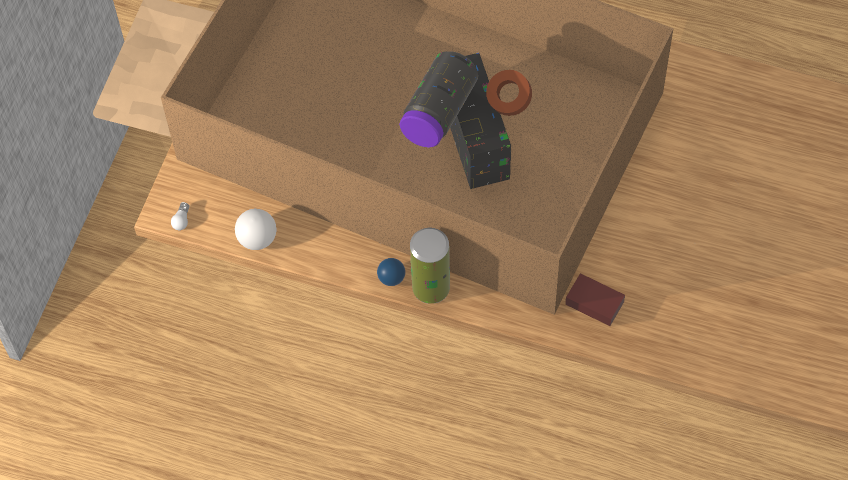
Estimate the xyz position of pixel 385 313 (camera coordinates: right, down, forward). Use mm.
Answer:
(-68, 130, 3486)

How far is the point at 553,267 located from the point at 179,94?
0.589 meters

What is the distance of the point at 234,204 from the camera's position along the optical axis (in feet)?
9.326

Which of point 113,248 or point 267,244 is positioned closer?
point 267,244

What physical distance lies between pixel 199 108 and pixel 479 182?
42.3 cm

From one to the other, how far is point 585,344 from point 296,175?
46.4 cm

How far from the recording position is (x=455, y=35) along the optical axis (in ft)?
9.735

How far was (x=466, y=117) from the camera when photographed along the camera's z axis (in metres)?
2.786

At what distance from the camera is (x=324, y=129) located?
9.497ft

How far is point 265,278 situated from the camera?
11.560ft

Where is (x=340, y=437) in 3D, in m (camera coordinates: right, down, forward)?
(-0.143, 0.338, 3.378)

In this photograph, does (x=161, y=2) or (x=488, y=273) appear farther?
(x=161, y=2)

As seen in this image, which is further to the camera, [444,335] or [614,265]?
[444,335]

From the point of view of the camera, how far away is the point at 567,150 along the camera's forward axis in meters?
2.869

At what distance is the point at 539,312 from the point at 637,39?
419 millimetres

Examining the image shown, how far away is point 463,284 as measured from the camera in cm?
277.4

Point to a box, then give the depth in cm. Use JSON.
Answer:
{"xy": [481, 135], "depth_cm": 277.1}

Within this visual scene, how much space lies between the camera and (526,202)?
9.286 ft
